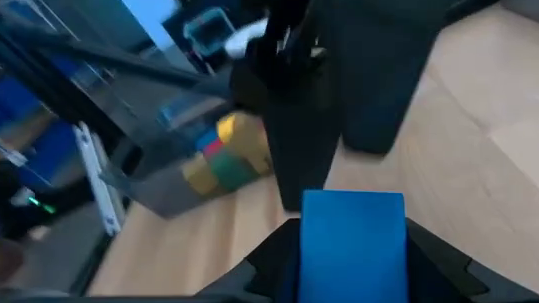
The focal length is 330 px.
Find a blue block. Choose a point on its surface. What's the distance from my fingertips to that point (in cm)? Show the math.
Where the fingertips would meet: at (347, 230), depth: about 10.9 cm
Blue block: at (353, 282), depth: about 8.5 cm
Forward = object depth - fingertip depth = 8.5 - 10.9 = -2.4 cm
Right of the fingertips: about -0.1 cm
Down from the fingertips: about 1.0 cm
Total distance = sqrt(forward^2 + right^2 + down^2) = sqrt((-2.4)^2 + (-0.1)^2 + 1.0^2) = 2.6 cm
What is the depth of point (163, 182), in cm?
34.8
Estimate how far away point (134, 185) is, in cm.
34.4
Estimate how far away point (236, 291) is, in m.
0.060
